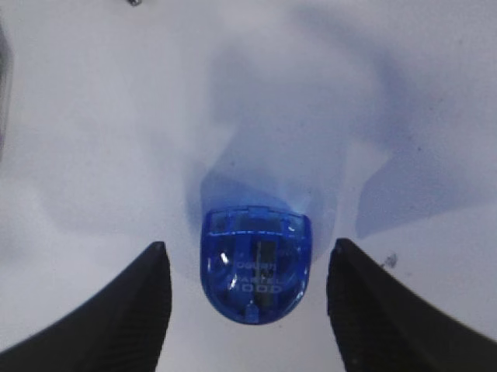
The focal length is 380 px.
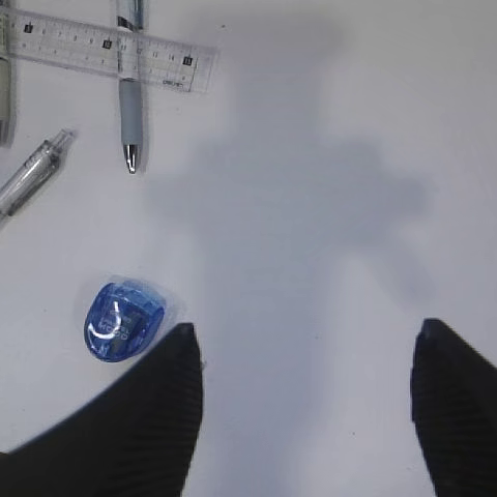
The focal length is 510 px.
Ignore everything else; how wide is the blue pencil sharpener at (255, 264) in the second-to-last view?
3.6 cm
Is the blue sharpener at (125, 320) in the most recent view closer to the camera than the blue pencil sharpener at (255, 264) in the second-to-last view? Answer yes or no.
no
